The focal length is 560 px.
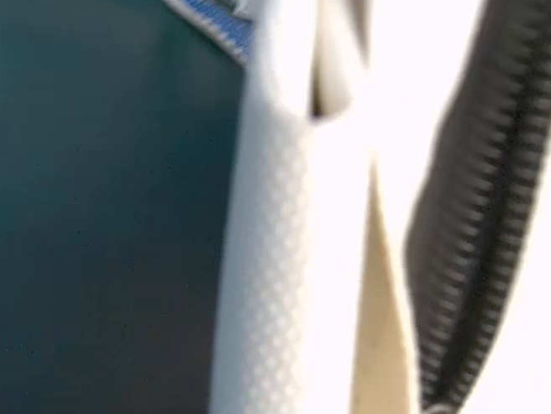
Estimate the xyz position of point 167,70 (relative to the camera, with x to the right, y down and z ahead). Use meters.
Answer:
(-0.065, -0.072, 0.365)

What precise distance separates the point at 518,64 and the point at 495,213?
0.02m

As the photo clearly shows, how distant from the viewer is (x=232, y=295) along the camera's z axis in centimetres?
6.0

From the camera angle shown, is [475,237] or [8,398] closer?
[475,237]

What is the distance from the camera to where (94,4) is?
1.206ft

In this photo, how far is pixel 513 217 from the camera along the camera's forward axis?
74 mm

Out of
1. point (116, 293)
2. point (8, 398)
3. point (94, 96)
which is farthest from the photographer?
point (94, 96)

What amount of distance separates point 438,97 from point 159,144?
27.0cm

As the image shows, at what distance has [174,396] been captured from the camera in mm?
238

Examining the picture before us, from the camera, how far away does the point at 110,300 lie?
0.25 meters

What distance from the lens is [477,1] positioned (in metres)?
0.07

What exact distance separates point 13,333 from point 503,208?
20.5 cm

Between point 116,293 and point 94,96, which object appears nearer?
point 116,293

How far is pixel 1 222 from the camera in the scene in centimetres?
24.9

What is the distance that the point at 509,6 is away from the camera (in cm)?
7.2

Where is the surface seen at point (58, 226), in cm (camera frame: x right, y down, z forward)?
(-9.9, 1.1, 26.2)

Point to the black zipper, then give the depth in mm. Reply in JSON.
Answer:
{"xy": [491, 194], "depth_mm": 73}

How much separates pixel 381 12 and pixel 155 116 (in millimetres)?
289
